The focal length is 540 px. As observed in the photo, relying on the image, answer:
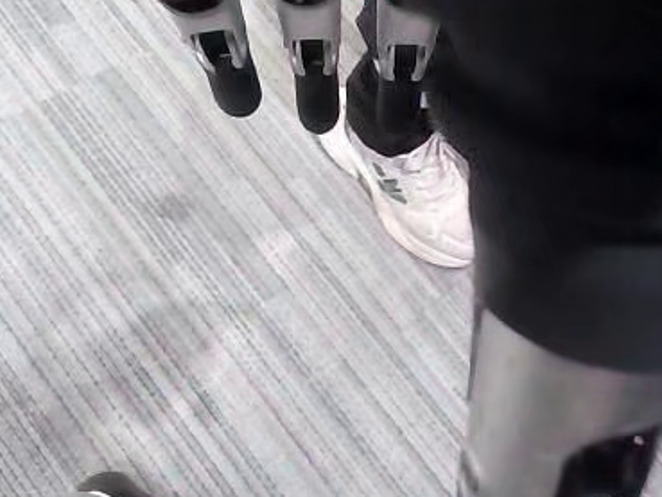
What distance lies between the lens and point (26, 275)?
0.603 meters

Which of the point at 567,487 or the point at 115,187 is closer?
the point at 567,487

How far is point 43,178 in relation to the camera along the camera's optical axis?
2.098 ft

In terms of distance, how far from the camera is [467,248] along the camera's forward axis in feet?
2.190

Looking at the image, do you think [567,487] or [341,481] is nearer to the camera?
[567,487]

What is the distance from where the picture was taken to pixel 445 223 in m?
0.681

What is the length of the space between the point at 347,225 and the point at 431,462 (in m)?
0.286

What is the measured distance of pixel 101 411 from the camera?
0.567 meters

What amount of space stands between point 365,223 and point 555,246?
1.972 feet

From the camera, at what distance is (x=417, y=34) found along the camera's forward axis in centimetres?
14.2

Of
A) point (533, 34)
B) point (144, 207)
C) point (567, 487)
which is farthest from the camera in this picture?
point (144, 207)

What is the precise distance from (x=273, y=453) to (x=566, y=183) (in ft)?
1.829

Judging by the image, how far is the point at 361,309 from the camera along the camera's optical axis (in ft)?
2.078

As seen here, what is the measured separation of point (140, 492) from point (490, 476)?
526 millimetres

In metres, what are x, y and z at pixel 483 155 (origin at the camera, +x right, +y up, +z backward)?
(0.020, 0.012, -0.071)

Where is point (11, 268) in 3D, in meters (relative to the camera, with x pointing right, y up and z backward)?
(-0.329, -0.020, -0.603)

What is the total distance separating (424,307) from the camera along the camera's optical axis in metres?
0.644

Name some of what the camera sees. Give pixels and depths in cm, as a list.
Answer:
- grey striped floor (8, 255): 60.7 cm
